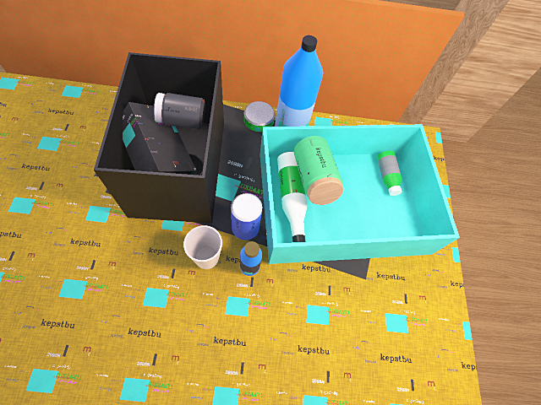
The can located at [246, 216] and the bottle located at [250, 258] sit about 88 millimetres from each other.
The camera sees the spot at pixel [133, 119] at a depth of 729 millimetres.
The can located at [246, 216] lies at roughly 734 millimetres from the camera.
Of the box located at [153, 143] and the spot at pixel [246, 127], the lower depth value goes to the box located at [153, 143].
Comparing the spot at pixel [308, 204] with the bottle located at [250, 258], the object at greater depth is the spot at pixel [308, 204].
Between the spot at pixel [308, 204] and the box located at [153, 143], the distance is 395 millimetres.
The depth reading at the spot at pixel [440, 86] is 1804 millimetres.
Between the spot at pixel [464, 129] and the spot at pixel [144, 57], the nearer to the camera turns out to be the spot at pixel [144, 57].
